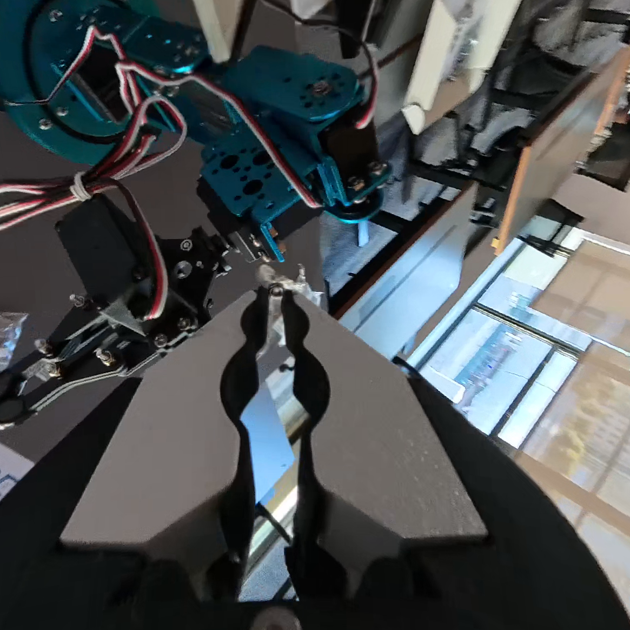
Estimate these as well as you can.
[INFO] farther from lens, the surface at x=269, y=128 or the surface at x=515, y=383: the surface at x=515, y=383
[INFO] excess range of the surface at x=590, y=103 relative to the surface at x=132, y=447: 2.66 m
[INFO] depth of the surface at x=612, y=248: 4.65 m
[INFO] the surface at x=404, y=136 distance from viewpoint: 2.79 m
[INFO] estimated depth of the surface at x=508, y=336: 4.36 m
